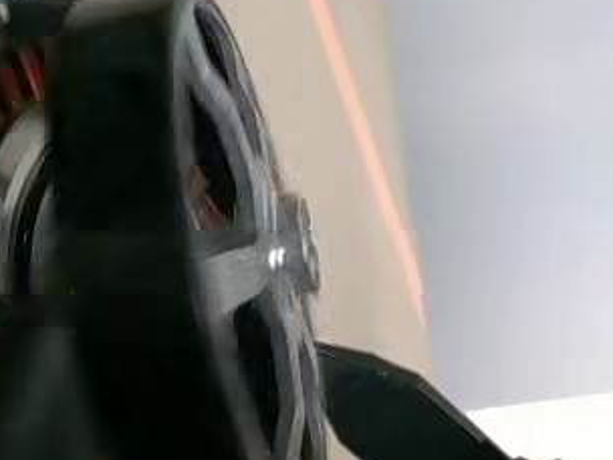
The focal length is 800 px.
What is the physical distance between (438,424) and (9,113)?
15.1cm

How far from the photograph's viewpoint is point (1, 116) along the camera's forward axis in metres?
0.098

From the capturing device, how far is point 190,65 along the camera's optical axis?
9.0cm

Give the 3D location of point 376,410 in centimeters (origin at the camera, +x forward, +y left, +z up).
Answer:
(21.3, -1.8, -4.8)

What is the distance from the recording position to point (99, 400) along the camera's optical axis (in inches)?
3.18

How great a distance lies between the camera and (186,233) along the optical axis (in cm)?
8.1

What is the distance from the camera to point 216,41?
103mm

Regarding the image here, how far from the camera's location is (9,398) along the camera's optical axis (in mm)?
68

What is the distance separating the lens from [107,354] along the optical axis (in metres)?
0.080

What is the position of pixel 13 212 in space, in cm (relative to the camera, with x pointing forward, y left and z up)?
(9.7, 3.6, 0.2)

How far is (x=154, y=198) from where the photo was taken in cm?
8.2

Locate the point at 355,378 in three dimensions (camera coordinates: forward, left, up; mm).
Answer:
(211, -13, -39)

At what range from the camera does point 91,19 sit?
0.088 m
